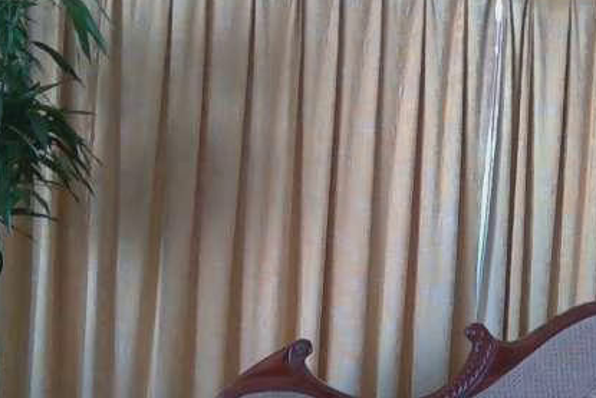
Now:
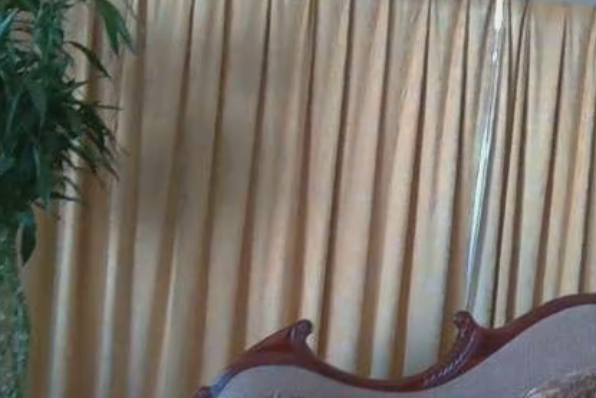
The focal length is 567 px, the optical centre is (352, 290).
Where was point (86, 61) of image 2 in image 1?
[56, 65]
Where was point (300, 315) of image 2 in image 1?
[298, 334]
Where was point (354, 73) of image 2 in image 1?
[346, 72]
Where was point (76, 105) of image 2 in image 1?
[42, 111]
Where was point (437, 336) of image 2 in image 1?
[447, 353]
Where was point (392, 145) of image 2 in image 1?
[391, 147]
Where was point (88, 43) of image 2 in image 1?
[58, 47]
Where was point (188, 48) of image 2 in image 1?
[168, 49]
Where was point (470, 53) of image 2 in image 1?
[470, 46]
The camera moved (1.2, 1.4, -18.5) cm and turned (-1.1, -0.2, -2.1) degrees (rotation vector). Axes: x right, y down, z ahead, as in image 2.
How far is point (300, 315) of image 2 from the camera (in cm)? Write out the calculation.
Match in image 1: (298, 334)
Lens distortion: small
With the camera's turn undone = (298, 334) rotated by (1.1, 0.2, 2.1) degrees = (299, 321)
Parallax in y = 321 - 315 = 6 px, too small to triangulate
Depth ≈ 248.8 cm
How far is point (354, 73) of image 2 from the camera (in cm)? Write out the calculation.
Match in image 1: (346, 72)
Lens distortion: small
With the camera's turn undone = (346, 72) rotated by (1.1, 0.2, 2.1) degrees = (356, 59)
Parallax in y = 59 - 73 = -14 px
Pixels from centre = 59 - 290 = -231 px
Depth = (focal length × move down - pixels from centre × move ahead) / parallax = (567 × 1.4 - (-231) × (-18.5)) / (-14) = (793.8 - 4273.5) / (-14) = -3479.7 / (-14) = 248.5 cm
